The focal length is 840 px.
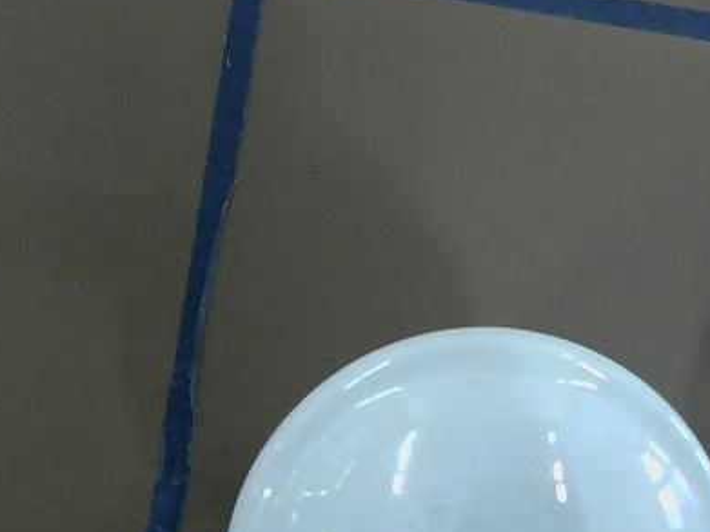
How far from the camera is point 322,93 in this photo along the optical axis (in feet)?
0.853

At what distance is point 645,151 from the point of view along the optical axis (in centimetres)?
25.9

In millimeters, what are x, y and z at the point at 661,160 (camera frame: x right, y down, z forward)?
(97, -33, 259)

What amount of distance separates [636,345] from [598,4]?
0.109 m

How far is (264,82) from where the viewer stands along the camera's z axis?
260mm

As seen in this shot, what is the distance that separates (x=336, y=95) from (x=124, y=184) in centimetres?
6.9

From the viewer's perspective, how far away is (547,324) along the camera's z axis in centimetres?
25.9

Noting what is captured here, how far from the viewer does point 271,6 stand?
26.0cm

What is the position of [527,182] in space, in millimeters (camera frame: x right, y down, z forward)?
(54, -26, 259)

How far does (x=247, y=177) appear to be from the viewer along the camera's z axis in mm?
260

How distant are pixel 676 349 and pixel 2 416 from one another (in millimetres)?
204

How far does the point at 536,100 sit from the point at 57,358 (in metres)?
0.164

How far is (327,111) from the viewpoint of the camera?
0.260 metres

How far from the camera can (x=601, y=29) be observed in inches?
10.20

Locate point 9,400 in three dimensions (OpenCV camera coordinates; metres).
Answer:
(-0.101, 0.039, 0.262)

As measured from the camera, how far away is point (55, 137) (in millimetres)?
262

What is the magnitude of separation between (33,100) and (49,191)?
0.092 feet

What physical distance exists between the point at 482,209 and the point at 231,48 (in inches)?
3.60
